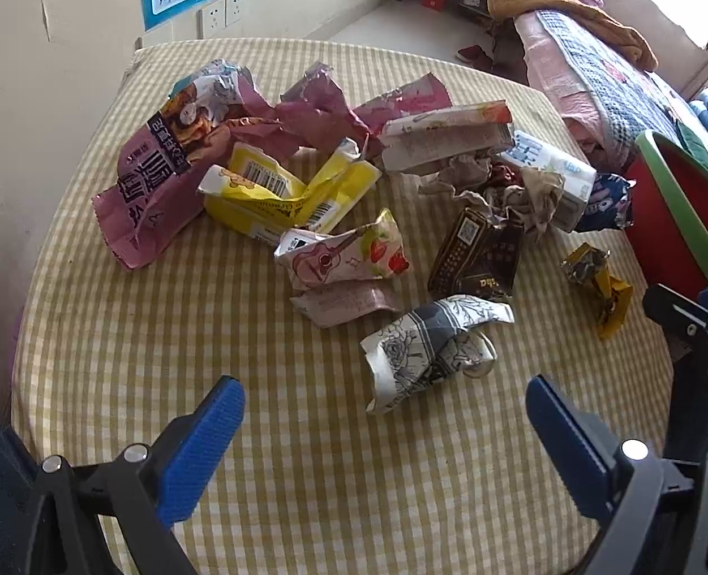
<question>Do you see a desk anywhere? Return a boolean.</question>
<answer>True</answer>
<question>What distance separates the purple snack bag located at column 163, row 174 from the camera? Answer in cm. Use a full sentence. Not visible? Then just say "None".</question>
<answer>The image puts the purple snack bag located at column 163, row 174 at a depth of 18 centimeters.</answer>
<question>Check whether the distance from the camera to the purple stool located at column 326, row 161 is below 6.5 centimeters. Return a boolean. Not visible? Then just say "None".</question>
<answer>None</answer>
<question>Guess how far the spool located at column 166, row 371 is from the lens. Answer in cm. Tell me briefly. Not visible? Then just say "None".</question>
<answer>None</answer>
<question>Find the strawberry-print pack. Give the pixel, then the depth in cm. Not visible? Then just say "None".</question>
<answer>column 344, row 256, 17 centimeters</answer>
